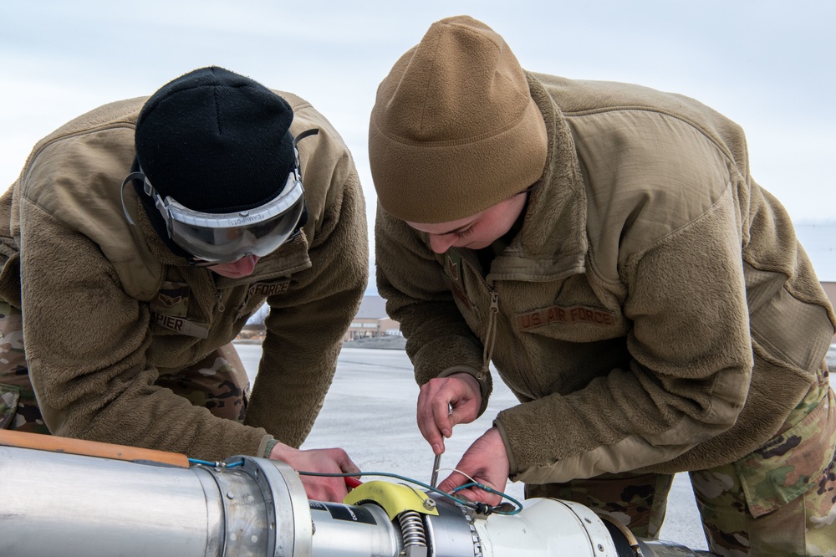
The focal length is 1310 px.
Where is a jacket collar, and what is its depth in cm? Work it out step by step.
Location: (550, 209)
Edges: (542, 279), (543, 85)
Size in the image = √((543 - 542)² + (279 - 85)²) = 194 px
True size ≈ 23.5 cm
Depth = focal length · true size / size in the image = 1310 · 23.5 / 194 = 158.7 cm
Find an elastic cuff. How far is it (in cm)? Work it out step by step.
Location: (507, 450)
Edges: (498, 420), (516, 480)
Size in the image = √((516 - 498)² + (480 - 420)²) = 63 px
True size ≈ 7.9 cm
Depth = focal length · true size / size in the image = 1310 · 7.9 / 63 = 164.3 cm
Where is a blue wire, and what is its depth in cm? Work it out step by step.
Location: (432, 489)
Edges: (300, 471), (521, 504)
Size in the image = √((521 - 300)² + (504 - 471)²) = 223 px
True size ≈ 25.5 cm
Depth = focal length · true size / size in the image = 1310 · 25.5 / 223 = 149.8 cm
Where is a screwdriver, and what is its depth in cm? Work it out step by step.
Location: (438, 457)
Edges: (431, 487), (451, 404)
Size in the image = √((451 - 431)² + (487 - 404)²) = 85 px
True size ≈ 11.0 cm
Depth = focal length · true size / size in the image = 1310 · 11.0 / 85 = 169.5 cm
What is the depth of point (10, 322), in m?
1.97
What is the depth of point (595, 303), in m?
1.64
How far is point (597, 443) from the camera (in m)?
1.63
